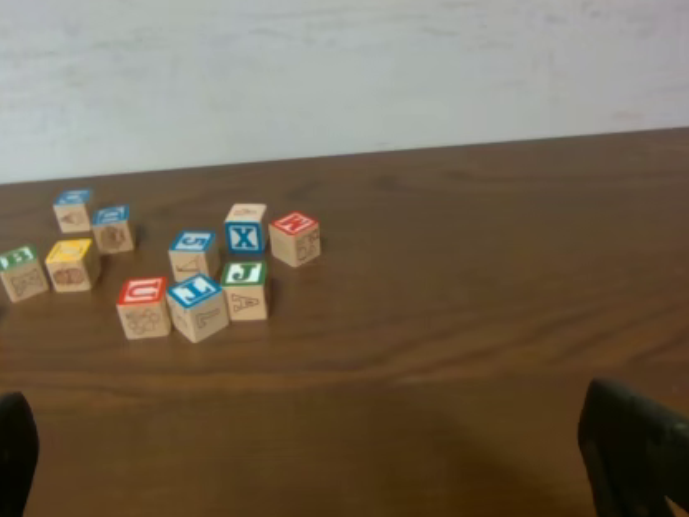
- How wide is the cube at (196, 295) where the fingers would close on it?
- Somewhere near 3.9 cm.
